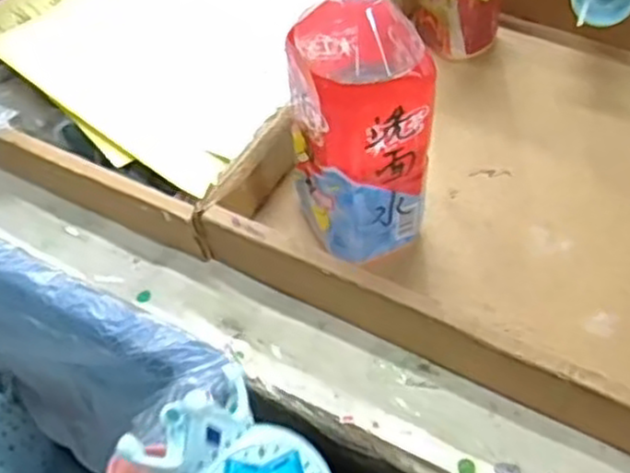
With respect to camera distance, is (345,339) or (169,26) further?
(169,26)

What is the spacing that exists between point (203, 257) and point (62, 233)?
0.109m

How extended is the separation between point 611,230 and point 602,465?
6.78 inches

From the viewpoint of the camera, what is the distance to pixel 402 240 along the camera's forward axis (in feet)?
1.665

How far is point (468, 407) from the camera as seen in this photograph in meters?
0.465

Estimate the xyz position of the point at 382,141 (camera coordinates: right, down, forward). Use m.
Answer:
(0.040, -0.055, 0.423)

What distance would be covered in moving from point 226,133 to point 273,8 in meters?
0.132

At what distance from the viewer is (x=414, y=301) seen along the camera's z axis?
445 mm

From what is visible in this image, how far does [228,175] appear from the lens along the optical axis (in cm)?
51.4

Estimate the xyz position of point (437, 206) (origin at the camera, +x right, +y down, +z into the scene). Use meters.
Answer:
(0.092, -0.023, 0.545)

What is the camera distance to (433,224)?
53.7 cm

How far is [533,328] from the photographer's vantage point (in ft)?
1.583

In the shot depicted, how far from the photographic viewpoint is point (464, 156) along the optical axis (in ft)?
1.884

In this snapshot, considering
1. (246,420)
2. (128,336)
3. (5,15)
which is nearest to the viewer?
(246,420)

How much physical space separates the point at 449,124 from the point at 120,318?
0.966 ft

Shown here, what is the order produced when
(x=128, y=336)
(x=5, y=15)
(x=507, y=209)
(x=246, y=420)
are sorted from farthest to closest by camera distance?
(x=5, y=15)
(x=507, y=209)
(x=128, y=336)
(x=246, y=420)

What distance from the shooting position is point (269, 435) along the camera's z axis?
36.1 cm

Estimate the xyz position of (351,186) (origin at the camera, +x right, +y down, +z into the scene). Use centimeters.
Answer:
(2.3, -3.1, 44.8)

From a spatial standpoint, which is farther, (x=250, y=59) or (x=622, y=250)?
(x=250, y=59)

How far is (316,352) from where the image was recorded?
0.495m

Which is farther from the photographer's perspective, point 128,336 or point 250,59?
point 250,59

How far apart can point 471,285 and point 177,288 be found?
0.661 feet

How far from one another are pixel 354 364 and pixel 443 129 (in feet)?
0.705
